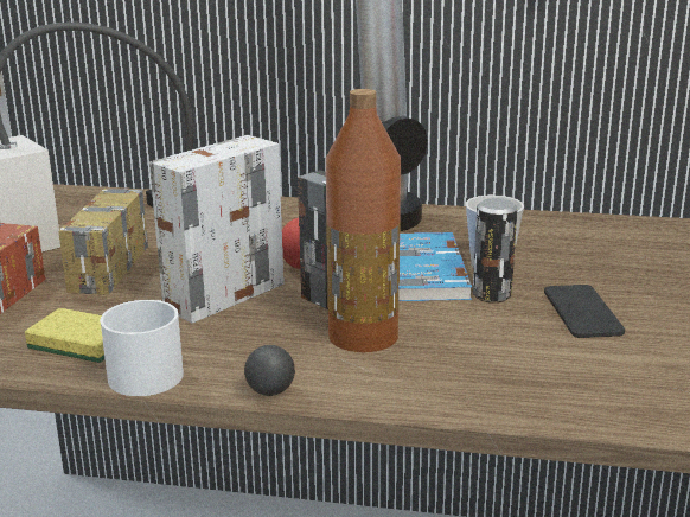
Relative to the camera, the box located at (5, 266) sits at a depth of 127 centimetres.
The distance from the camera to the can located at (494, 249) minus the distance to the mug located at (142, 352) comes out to 20 centimetres.
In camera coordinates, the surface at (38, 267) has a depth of 135 centimetres.
